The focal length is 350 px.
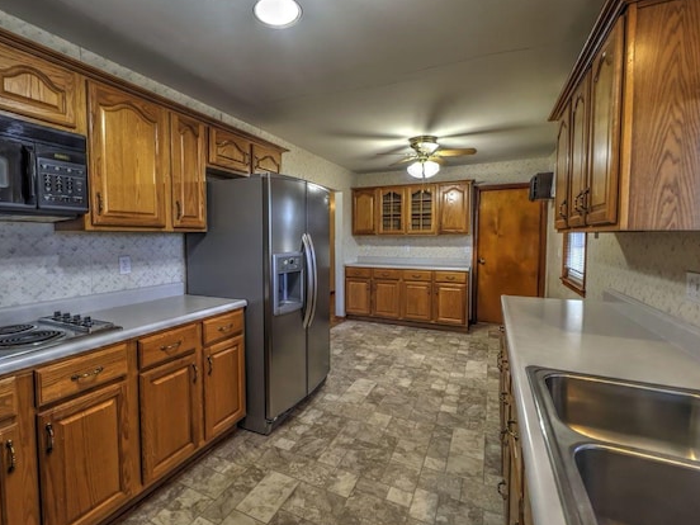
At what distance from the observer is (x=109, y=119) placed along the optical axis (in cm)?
175

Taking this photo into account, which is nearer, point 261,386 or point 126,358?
point 126,358

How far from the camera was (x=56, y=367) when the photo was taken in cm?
131

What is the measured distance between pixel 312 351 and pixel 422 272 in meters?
2.51

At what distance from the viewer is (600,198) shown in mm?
1376

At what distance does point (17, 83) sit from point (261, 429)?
2.26 meters

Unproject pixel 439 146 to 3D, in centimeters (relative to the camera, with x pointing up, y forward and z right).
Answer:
(136, 408, 103)

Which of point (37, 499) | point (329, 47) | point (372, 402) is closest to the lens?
point (37, 499)

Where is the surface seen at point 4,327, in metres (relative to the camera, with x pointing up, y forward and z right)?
(-0.30, 1.53, -1.58)

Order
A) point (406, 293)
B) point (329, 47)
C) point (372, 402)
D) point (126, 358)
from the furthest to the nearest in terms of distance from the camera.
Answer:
point (406, 293), point (372, 402), point (329, 47), point (126, 358)

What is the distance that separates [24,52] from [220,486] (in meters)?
2.24

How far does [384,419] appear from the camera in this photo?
2569 millimetres

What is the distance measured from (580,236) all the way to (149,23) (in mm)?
3872

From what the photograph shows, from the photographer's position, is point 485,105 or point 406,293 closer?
point 485,105

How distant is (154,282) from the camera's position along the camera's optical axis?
234cm

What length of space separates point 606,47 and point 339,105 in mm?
1887

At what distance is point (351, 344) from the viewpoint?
424 cm

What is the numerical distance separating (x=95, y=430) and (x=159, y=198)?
124 cm

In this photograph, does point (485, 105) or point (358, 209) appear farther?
point (358, 209)

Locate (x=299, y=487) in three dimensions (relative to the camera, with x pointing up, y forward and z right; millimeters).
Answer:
(-1196, 1870, -271)

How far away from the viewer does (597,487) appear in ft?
2.60

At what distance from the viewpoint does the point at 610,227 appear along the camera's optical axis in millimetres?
1302

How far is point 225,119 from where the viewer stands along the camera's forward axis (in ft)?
9.89
